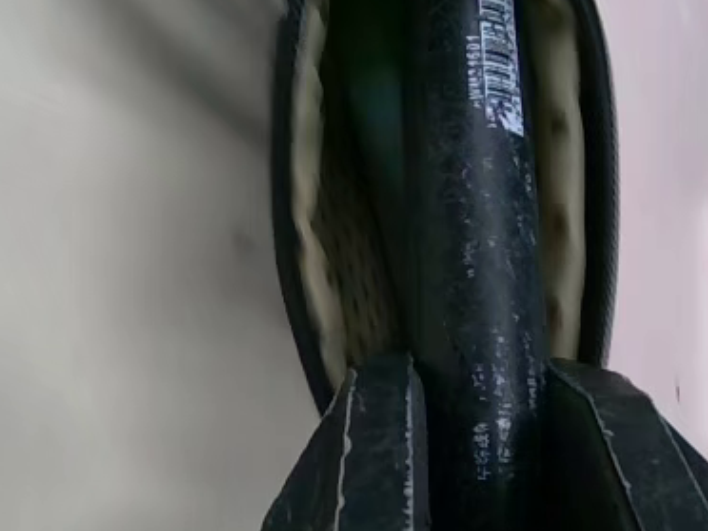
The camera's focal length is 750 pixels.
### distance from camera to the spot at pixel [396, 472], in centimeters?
approx. 7cm

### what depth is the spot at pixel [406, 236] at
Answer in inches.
approx. 4in

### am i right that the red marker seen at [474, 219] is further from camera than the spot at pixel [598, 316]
no

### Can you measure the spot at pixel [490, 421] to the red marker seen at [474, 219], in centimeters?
approx. 3cm

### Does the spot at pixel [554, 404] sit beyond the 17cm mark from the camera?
no

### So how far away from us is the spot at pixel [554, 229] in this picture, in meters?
approx. 0.12m

